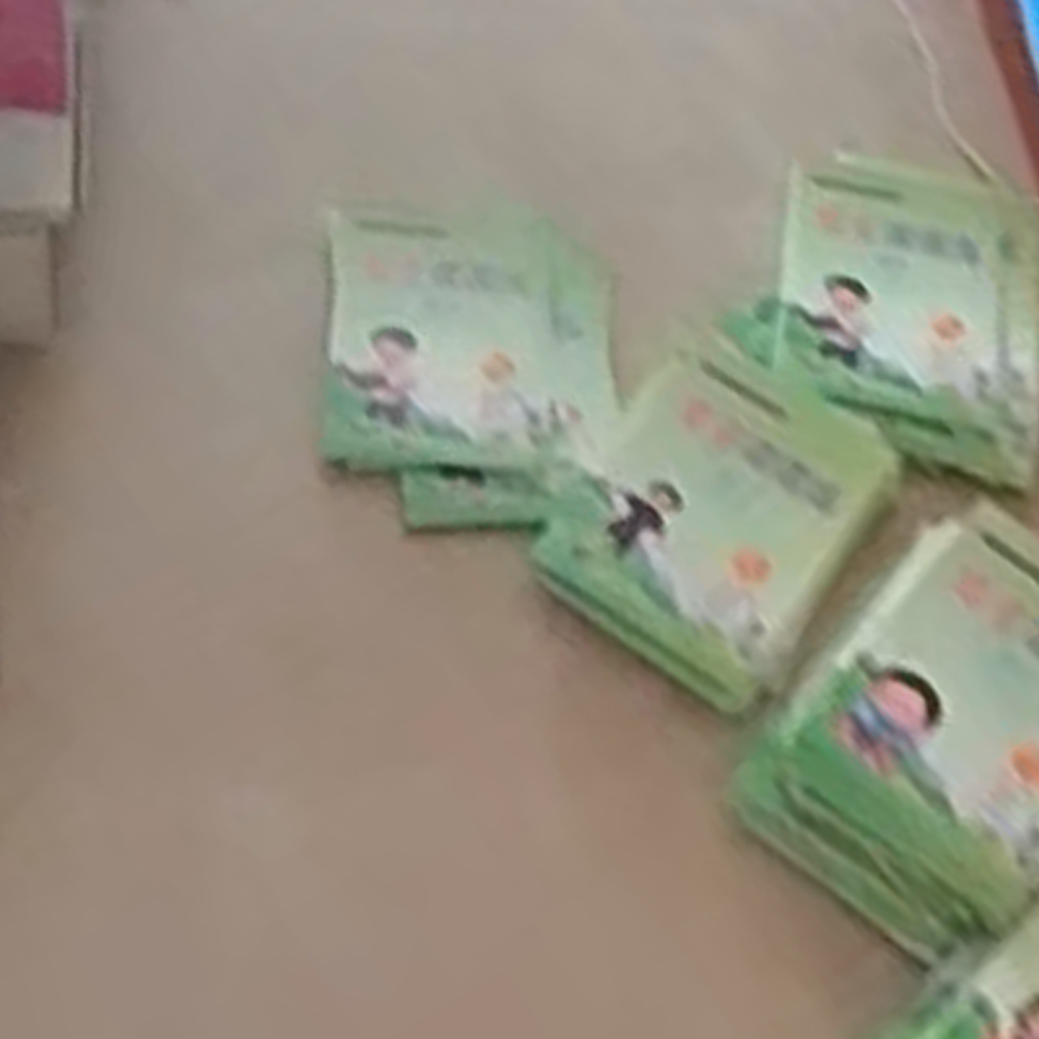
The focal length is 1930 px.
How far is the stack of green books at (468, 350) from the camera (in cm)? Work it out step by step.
Endpoints: (468, 214), (468, 530)
Actual size: about 26.2 cm
Size in pixels = 530 - 214 = 316 px
Depth = focal length * actual size / size in pixels = 1930 * 26.2 / 316 = 160.0 cm
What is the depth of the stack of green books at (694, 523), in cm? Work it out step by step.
Endpoints: (788, 381), (627, 647)
Actual size: about 24.8 cm
Size in pixels = sqrt((788 - 627)^2 + (647 - 381)^2) = 311 px
Depth = focal length * actual size / size in pixels = 1930 * 24.8 / 311 = 153.9 cm
